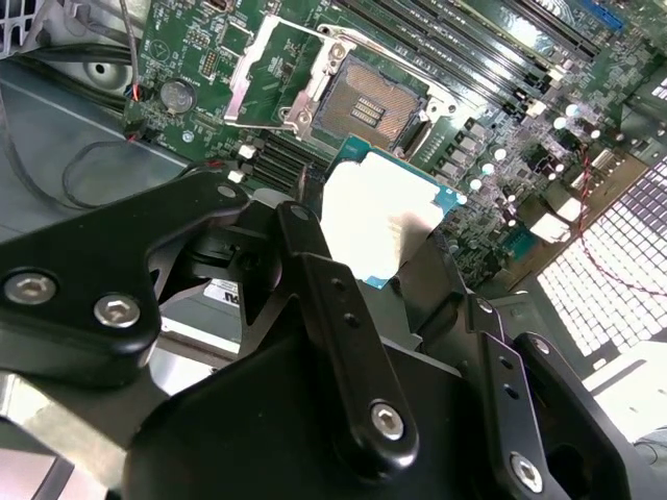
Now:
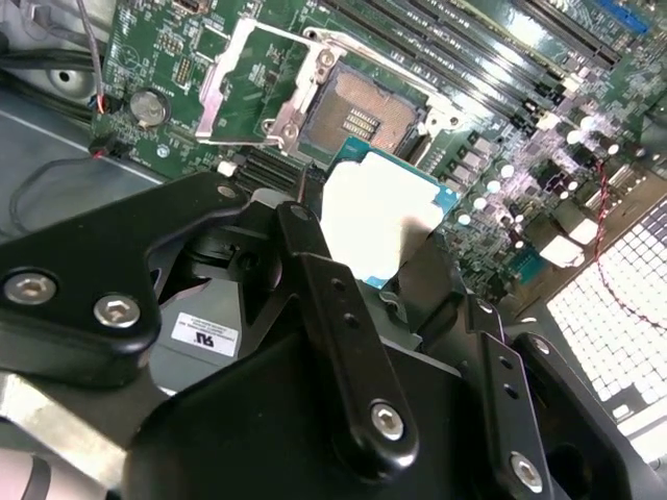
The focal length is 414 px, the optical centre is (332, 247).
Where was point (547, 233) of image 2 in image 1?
[537, 212]
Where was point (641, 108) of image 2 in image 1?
[620, 97]
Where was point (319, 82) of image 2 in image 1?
[331, 73]
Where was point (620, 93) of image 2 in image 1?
[601, 83]
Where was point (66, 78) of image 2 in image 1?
[101, 70]
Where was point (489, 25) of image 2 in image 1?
[482, 21]
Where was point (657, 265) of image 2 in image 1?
[633, 236]
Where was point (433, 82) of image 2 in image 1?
[433, 73]
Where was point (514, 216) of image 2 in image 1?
[507, 196]
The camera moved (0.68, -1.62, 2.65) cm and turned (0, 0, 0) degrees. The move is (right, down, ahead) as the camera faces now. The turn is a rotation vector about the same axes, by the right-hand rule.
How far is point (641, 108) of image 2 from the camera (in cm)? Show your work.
In image 1: (620, 97)
Lens distortion: small
With the camera's turn undone = (620, 97) rotated by (0, 0, 0) degrees = (620, 97)
Disparity in x = 620 − 641 = -21 px
Pixels from centre = 620 − 332 = 288 px
Depth = (focal length × move right − pixels from centre × move ahead) ÷ disparity = (414 × 0.68 − 288 × 2.65) ÷ (-21) = (281.52 − 763.2) ÷ (-21) = -481.68 ÷ (-21) = 22.9 cm
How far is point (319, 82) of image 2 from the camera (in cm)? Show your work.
In image 1: (331, 73)
Lens distortion: small
With the camera's turn undone = (331, 73) rotated by (0, 0, 0) degrees = (331, 73)
Disparity in x = 331 − 319 = 12 px
Pixels from centre = 331 − 332 = -1 px
Depth = (focal length × move right − pixels from centre × move ahead) ÷ disparity = (414 × 0.68 − (-1) × 2.65) ÷ 12 = (281.52 − (-2.65)) ÷ 12 = 284.17 ÷ 12 = 23.7 cm
